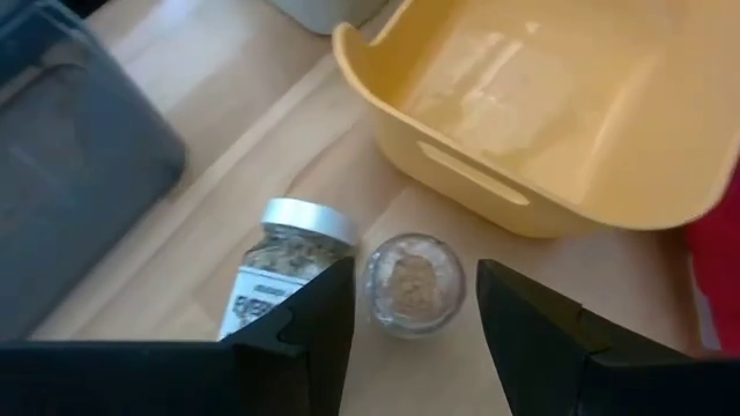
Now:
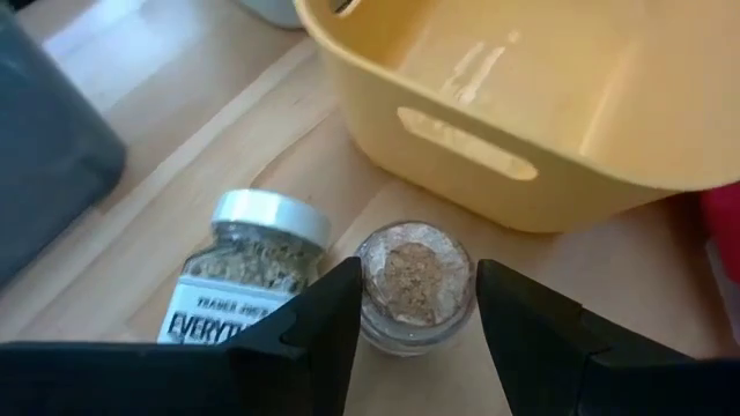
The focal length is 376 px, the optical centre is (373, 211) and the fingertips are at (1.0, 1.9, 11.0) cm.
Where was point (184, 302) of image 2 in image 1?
[244, 287]
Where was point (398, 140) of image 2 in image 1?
[417, 158]
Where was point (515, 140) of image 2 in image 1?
[512, 181]
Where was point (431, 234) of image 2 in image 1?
[430, 249]
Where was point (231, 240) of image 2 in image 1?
[278, 239]
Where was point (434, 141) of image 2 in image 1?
[447, 166]
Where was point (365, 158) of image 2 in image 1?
[390, 163]
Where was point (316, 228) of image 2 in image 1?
[345, 230]
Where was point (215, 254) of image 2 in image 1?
[266, 249]
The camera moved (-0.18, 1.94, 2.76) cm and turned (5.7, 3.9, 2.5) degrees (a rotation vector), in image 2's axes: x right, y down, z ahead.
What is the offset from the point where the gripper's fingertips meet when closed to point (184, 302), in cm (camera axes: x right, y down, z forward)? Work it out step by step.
Same point in image 1: (244, 287)
Lens distortion: small
Without the rotation = (244, 287) rotated by (-5.7, -3.9, -2.5) degrees = (215, 336)
Parallax in y = 336 - 302 = 34 px
Pixels from centre = 336 - 211 = 125 px
Depth = (focal length · move down - pixels from centre · move ahead) / parallax = (376 · 1.94 - 125 · 2.76) / 34 = (729.44 - 345) / 34 = 384.44 / 34 = 11.3 cm
Right of the camera = (x - centre x) · depth / focal length = (184 - 373) · 11.3 / 376 = -5.7 cm
Down from the camera = (y - centre y) · depth / focal length = (302 - 211) · 11.3 / 376 = 2.7 cm
From the fingertips = (right, down, depth) - fingertips = (-5.7, 2.7, 11.3) - (1.0, 1.9, 11.0) = (-6.7, 0.8, 0.3) cm
Between the fingers? no
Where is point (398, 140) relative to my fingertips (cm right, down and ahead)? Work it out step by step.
Same point in image 1: (417, 158)
Lens distortion: small
Without the rotation = (417, 158) rotated by (-5.7, -3.9, -2.5) degrees = (389, 195)
Parallax in y = 195 - 140 = 55 px
Pixels from centre = 195 - 211 = -16 px
Depth = (focal length · move down - pixels from centre · move ahead) / parallax = (376 · 1.94 - (-16) · 2.76) / 55 = (729.44 - (-44.16)) / 55 = 773.6 / 55 = 14.1 cm
Right of the camera = (x - centre x) · depth / focal length = (398 - 373) · 14.1 / 376 = 0.9 cm
Down from the camera = (y - centre y) · depth / focal length = (140 - 211) · 14.1 / 376 = -2.7 cm
From the fingertips = (right, down, depth) - fingertips = (0.9, -2.7, 14.1) - (1.0, 1.9, 11.0) = (-0.1, -4.6, 3.1) cm
Between the fingers? no
